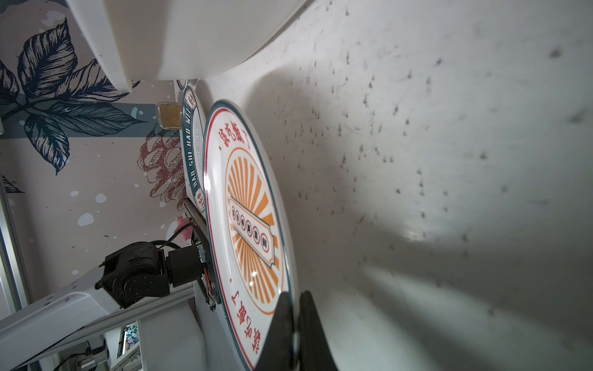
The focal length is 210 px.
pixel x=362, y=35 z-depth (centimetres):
8
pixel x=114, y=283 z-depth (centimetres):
31
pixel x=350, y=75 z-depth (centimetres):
9
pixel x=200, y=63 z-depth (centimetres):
13
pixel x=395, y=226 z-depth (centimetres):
8
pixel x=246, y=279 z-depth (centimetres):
18
